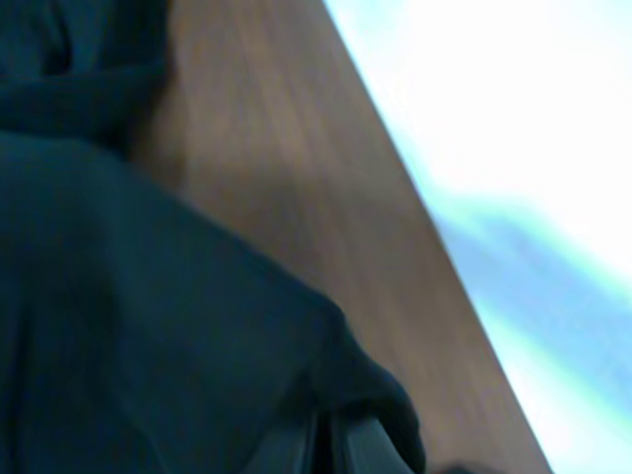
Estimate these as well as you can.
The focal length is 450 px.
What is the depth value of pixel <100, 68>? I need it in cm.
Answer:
around 46.1 centimetres
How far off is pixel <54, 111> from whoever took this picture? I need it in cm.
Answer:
around 42.8 centimetres
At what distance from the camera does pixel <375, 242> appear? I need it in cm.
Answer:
around 47.1 centimetres
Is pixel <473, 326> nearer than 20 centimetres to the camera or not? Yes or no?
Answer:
no
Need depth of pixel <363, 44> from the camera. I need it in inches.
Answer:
around 23.0 inches
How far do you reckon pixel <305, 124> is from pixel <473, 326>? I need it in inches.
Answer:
around 11.6 inches
